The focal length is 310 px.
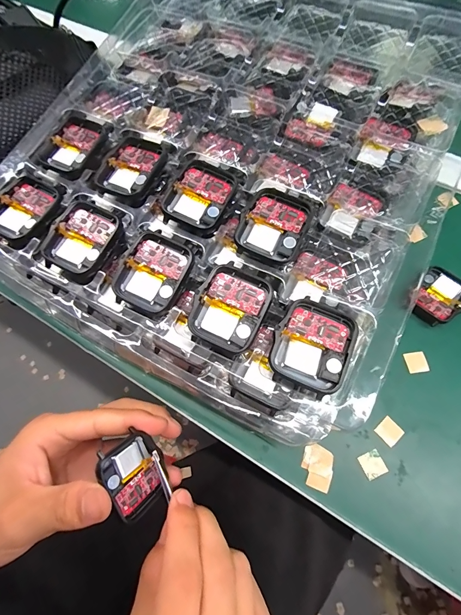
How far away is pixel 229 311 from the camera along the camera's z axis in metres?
0.169

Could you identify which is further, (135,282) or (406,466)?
(406,466)

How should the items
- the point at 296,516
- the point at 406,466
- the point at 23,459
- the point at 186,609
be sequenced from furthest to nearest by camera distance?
the point at 296,516, the point at 406,466, the point at 23,459, the point at 186,609

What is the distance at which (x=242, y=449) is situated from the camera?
0.221 m

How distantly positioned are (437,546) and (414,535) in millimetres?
14

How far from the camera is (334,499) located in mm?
205

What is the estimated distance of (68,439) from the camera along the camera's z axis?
198 mm

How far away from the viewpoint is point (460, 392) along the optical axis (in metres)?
0.226

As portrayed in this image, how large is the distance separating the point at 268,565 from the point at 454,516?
150mm

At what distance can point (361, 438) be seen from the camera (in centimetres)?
21.8

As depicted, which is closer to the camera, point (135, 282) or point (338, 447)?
point (135, 282)

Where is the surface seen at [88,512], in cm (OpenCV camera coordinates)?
(-7.5, 10.8, 16.2)

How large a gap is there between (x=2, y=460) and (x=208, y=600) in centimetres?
14.5

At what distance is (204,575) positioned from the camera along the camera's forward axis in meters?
0.155

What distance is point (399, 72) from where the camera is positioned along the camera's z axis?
8.45 inches

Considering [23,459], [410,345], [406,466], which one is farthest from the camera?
[410,345]

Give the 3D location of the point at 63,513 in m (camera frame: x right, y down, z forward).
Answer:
(-0.090, 0.111, 0.164)

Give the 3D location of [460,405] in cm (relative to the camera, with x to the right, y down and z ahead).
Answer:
(16.7, 7.1, 22.2)

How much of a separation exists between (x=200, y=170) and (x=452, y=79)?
184 millimetres

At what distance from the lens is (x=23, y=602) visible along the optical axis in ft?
0.892

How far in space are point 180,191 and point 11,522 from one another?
0.691ft

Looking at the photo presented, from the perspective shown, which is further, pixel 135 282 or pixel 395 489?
pixel 395 489

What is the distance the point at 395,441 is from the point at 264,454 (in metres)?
0.092
